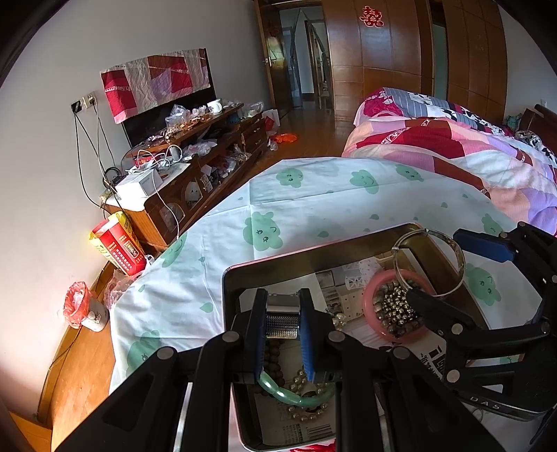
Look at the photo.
Input: Is distance camera to the point at (296, 412) smaller than 5 centimetres?
Output: No
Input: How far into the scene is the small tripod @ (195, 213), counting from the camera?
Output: Not found
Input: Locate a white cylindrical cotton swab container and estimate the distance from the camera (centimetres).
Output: Not in the image
Input: Estimate, in the real 3D scene, the distance from the point at (269, 323) to the point at (397, 81).
Output: 309.1 centimetres
Input: Looking at this photo, what's the depth of the bed @ (453, 153)?
Output: 50.4 centimetres
